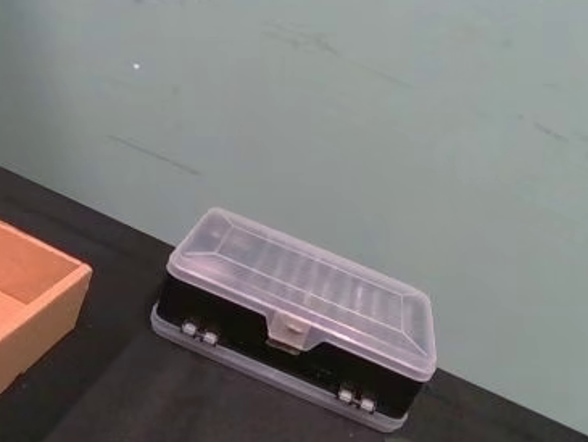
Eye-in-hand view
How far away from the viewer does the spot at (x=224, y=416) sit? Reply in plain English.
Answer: Roughly 32.3cm.
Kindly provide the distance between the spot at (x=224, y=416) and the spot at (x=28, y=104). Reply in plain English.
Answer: It's about 55.2cm.
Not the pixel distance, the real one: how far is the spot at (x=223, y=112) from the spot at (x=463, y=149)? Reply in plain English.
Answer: My estimate is 24.8cm.
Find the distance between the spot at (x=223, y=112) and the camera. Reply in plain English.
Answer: Its depth is about 68.6cm.
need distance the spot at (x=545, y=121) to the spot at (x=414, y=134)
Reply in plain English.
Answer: Estimated: 11.6cm.
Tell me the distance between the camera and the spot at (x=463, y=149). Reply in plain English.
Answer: 64.8cm, roughly.
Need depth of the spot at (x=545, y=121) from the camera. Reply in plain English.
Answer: It's 62.4cm away.
